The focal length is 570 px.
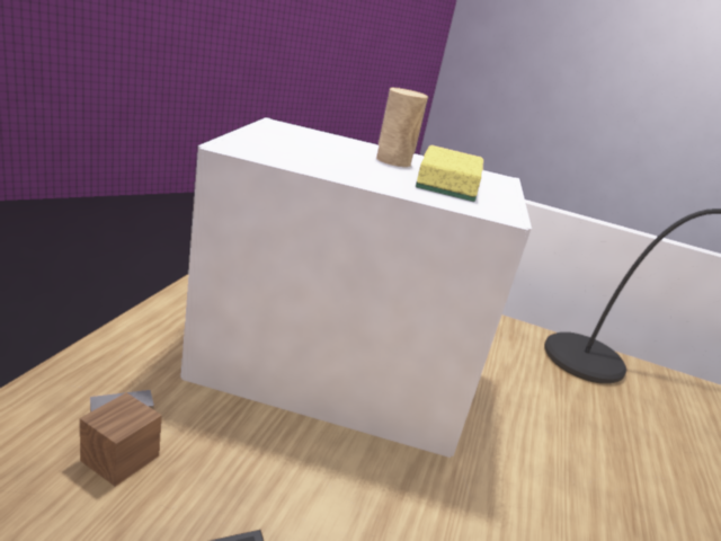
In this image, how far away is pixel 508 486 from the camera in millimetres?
658

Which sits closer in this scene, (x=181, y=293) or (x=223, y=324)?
(x=223, y=324)

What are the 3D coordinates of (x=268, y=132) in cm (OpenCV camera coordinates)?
(-11.4, -17.2, 71.4)

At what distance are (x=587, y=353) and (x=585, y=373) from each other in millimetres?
62

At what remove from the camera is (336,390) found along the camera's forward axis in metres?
0.68

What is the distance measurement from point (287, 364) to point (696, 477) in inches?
21.48

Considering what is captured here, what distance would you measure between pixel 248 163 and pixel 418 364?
0.935ft

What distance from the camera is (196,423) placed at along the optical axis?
0.65m

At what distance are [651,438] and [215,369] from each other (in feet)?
1.97

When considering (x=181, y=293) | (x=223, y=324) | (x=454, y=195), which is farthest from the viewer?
(x=181, y=293)

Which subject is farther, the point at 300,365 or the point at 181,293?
the point at 181,293

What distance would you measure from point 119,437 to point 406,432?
1.037 feet

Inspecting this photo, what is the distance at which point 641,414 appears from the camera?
2.781 ft

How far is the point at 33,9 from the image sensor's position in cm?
241.1

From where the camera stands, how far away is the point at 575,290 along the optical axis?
1.16 metres

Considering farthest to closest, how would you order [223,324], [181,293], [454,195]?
[181,293] > [223,324] > [454,195]

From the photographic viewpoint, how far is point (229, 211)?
24.18 inches

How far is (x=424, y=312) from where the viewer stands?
2.021 ft

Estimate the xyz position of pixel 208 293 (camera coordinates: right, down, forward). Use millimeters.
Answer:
(-174, 27, 659)

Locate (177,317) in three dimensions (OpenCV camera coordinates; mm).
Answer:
(-268, 68, 839)

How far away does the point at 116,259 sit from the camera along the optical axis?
92.99 inches

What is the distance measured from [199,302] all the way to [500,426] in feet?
1.37
